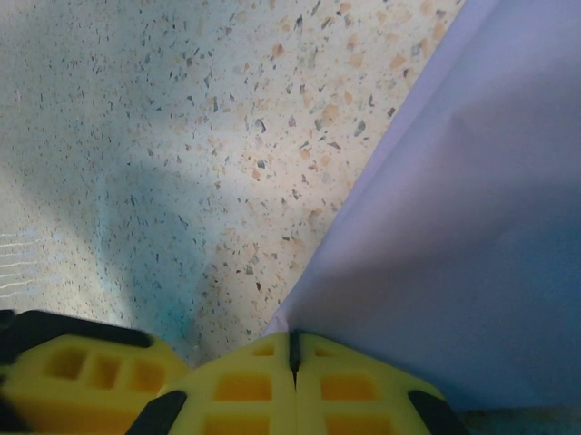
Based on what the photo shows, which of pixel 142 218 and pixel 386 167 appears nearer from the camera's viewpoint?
pixel 386 167

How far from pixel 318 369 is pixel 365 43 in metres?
0.068

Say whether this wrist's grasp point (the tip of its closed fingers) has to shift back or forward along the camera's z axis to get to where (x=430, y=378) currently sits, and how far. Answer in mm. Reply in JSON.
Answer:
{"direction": "back", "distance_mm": 22}

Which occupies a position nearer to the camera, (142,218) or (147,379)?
(147,379)

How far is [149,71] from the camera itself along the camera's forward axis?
135 mm

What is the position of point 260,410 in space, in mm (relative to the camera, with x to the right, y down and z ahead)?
(-5, 31, 58)

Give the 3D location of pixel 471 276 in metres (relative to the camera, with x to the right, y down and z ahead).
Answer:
(0.033, 0.010, 0.064)

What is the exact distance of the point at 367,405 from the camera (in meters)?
0.058

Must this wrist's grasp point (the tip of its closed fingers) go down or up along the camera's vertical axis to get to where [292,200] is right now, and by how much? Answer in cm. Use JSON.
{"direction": "up", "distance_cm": 4.0}

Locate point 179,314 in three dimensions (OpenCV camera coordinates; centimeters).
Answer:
(-4.4, 3.6, 13.7)

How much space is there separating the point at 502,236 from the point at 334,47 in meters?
0.053

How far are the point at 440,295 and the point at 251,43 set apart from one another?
80 mm

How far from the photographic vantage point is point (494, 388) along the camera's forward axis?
2.52 inches

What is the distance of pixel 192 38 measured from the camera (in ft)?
0.377

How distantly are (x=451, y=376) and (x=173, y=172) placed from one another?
10.8 cm

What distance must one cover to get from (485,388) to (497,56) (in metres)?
0.058

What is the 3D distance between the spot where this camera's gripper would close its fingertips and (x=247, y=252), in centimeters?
3.2

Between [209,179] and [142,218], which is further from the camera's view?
[142,218]

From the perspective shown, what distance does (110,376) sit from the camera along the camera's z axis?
0.107 meters

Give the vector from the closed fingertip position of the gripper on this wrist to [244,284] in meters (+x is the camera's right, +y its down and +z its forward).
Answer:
(-0.016, -0.015, 0.016)

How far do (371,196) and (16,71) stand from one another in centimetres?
30.7

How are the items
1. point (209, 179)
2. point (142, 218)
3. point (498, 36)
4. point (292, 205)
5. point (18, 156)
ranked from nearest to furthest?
point (498, 36)
point (292, 205)
point (209, 179)
point (142, 218)
point (18, 156)

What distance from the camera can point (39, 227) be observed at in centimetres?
26.1

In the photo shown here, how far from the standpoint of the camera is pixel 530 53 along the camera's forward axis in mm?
54

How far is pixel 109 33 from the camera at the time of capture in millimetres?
154

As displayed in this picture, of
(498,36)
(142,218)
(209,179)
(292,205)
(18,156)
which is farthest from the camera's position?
(18,156)

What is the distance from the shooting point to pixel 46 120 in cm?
22.4
